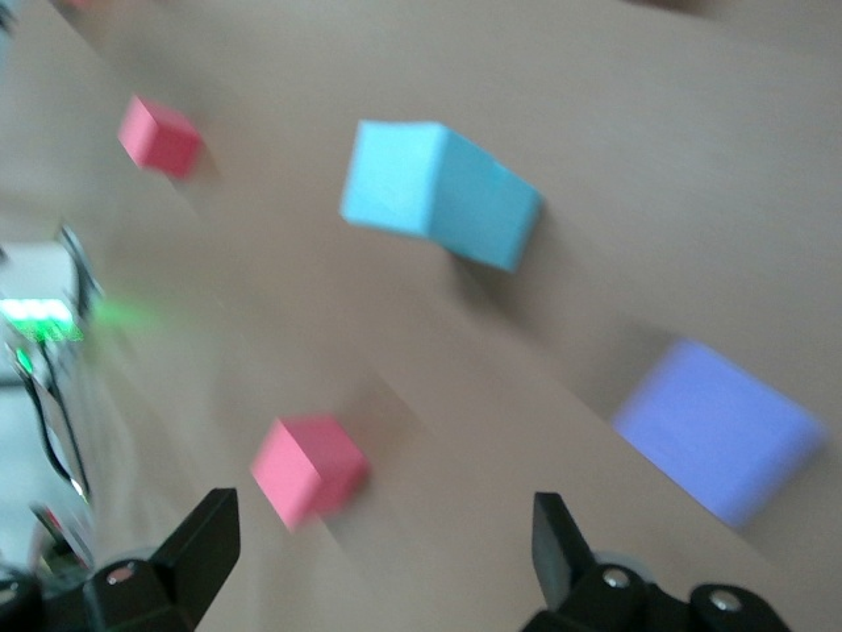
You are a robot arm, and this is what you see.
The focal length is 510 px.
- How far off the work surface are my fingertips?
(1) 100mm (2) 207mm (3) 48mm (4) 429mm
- 2
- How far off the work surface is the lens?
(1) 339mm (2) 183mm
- 1
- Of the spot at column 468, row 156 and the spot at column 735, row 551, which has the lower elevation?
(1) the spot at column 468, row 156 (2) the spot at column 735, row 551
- 2
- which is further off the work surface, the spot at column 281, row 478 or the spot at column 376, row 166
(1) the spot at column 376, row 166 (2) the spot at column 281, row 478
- 1
